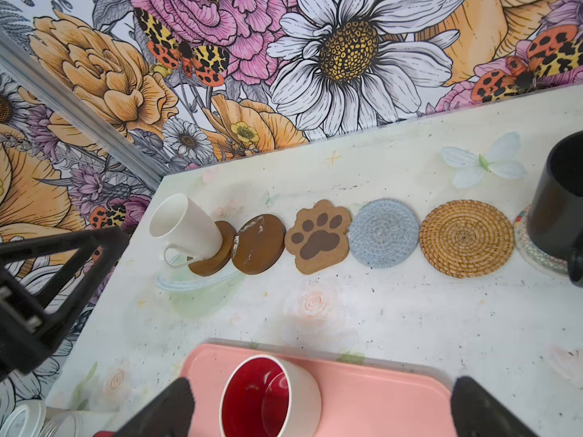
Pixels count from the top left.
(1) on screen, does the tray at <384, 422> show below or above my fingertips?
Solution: below
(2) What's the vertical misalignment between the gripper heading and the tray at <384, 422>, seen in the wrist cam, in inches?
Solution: 8.1 down
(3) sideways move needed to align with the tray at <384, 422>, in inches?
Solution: 2.7 to the right
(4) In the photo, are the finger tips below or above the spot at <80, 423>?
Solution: above
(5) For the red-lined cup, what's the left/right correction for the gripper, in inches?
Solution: 2.3 to the left
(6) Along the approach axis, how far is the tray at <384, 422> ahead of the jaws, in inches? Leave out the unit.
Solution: 4.4
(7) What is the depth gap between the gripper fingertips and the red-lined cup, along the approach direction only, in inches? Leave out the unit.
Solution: 6.1
